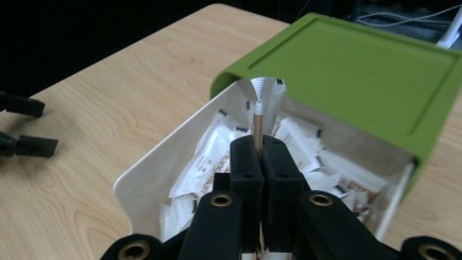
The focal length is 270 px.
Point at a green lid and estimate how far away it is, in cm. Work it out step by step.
Pixel: (373, 76)
Edges: (261, 46), (446, 115)
Size in pixels = √((446 − 261)² + (115 − 46)²) = 197 px
Actual size ≈ 13.5 cm
Depth = focal length × actual size ÷ size in pixels = 270 × 13.5 ÷ 197 = 18.5 cm
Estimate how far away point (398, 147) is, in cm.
14.3
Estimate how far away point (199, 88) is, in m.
0.395
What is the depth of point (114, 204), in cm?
27.8
